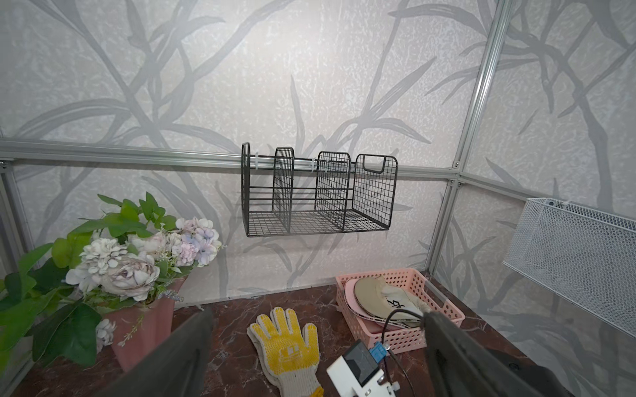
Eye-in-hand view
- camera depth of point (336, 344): 0.561 m
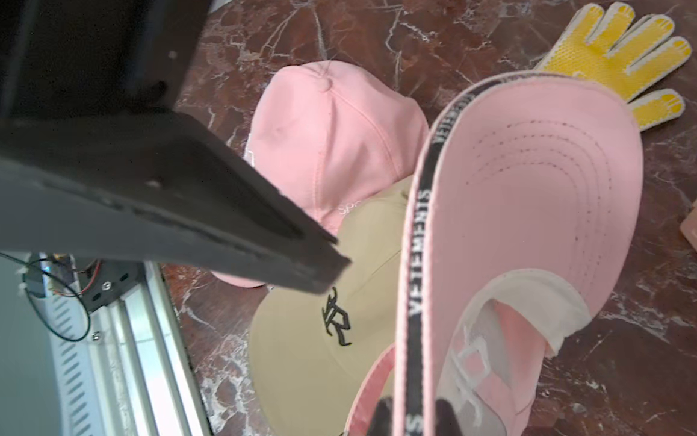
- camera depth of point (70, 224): 0.089 m
